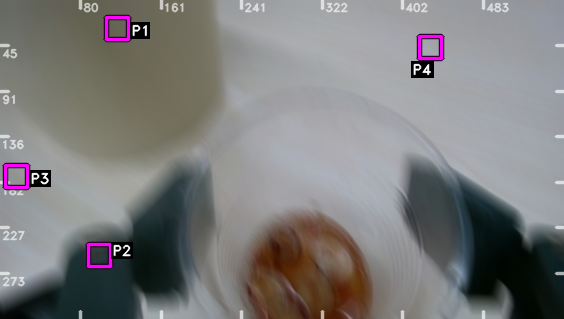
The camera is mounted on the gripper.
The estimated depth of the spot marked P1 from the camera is 12 cm.
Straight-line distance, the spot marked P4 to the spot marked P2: 31 cm.
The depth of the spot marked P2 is 6 cm.
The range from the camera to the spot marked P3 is 19 cm.
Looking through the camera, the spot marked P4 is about 28 cm away.
